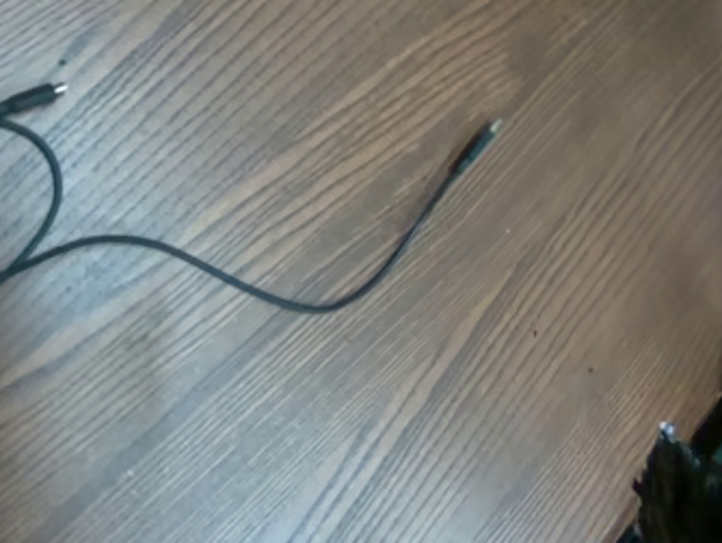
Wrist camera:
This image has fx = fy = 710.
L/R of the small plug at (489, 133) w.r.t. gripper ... right
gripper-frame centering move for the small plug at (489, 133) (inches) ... right: 4.8 / down: 3.4
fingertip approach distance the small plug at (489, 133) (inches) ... 15.3
